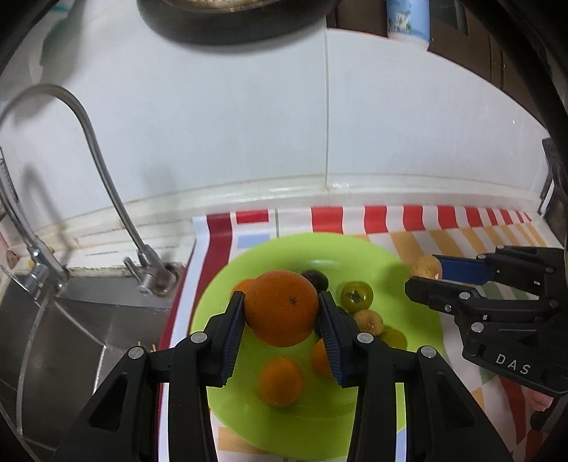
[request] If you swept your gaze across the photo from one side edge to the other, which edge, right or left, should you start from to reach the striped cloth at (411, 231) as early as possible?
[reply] right
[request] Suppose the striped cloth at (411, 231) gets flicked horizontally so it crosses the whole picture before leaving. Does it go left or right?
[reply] left
